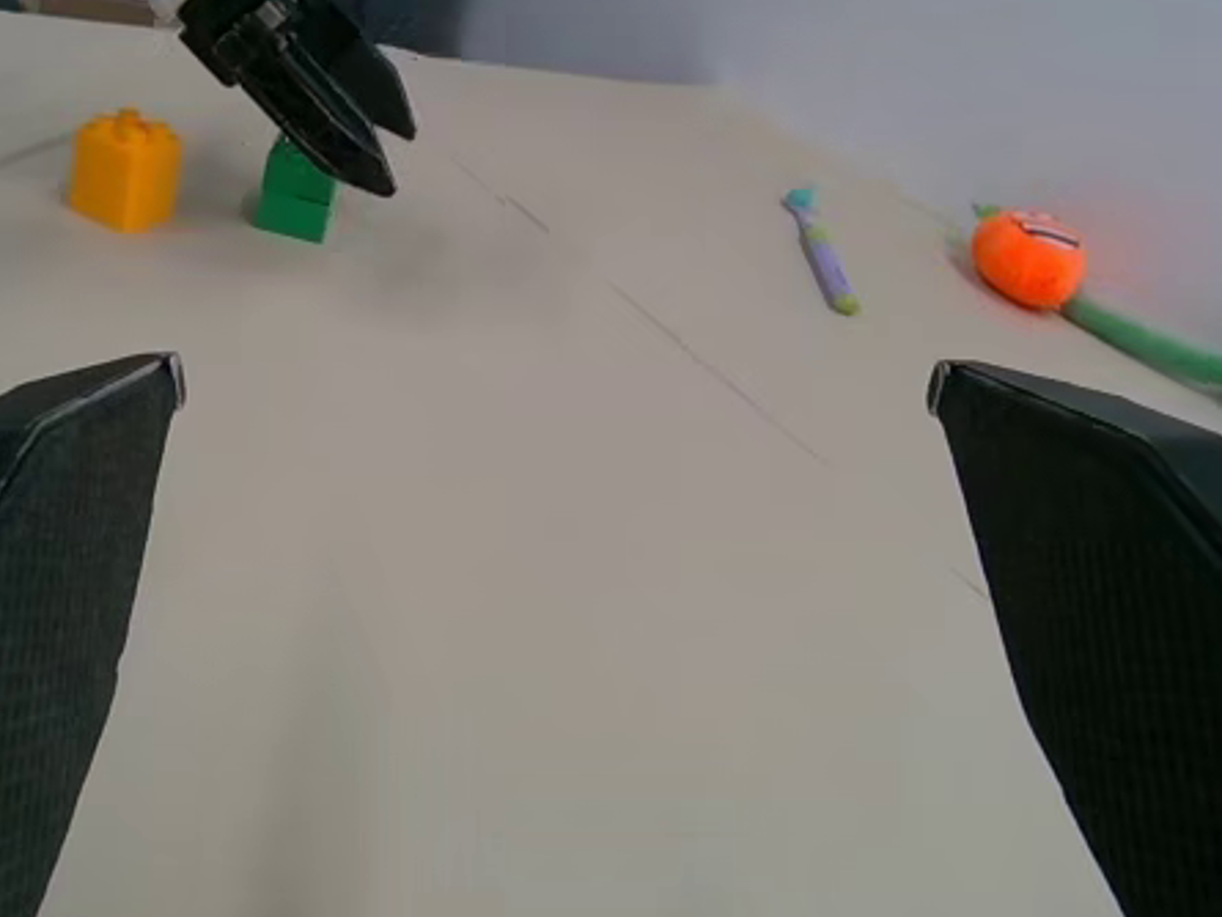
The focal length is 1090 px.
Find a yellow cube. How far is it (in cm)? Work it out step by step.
Pixel: (130, 155)
Endpoints: (126, 111), (126, 231)
Span in the image = 231 - 111 = 120 px
Real span ≈ 4.7 cm
Distance = focal length × real span / span in the image = 1090 × 4.7 / 120 = 42.7 cm
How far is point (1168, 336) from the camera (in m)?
0.664
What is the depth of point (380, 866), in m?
0.215
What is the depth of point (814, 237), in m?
0.666
